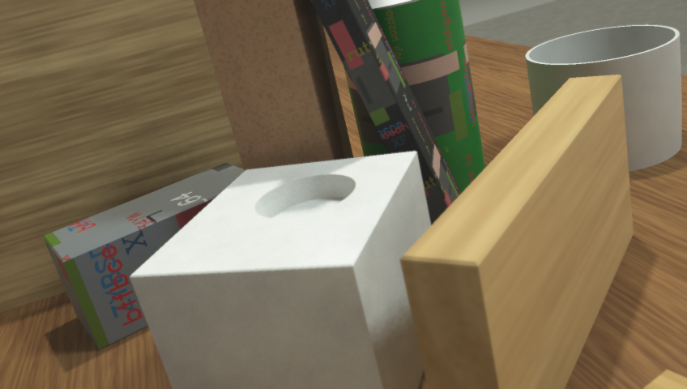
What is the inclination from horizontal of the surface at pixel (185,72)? 90°
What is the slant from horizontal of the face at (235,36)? 90°
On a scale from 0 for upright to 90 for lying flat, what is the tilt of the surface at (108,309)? 0°
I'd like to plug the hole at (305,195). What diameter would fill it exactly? 39 mm
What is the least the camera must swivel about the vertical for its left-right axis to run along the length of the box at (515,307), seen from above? 58°
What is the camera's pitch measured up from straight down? 69°
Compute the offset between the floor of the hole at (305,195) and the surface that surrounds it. 10 mm
